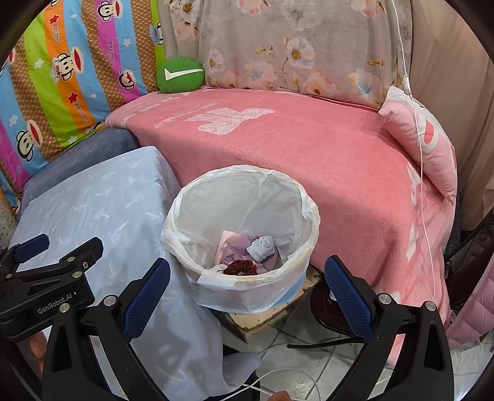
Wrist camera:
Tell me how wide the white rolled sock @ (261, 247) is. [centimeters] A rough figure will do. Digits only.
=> 6
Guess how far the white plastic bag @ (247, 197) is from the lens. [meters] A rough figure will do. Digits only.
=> 0.43
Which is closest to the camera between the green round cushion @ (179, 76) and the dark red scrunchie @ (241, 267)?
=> dark red scrunchie
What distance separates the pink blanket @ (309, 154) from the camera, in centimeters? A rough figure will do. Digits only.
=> 39
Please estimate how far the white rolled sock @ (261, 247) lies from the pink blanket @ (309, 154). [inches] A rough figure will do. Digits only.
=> 9
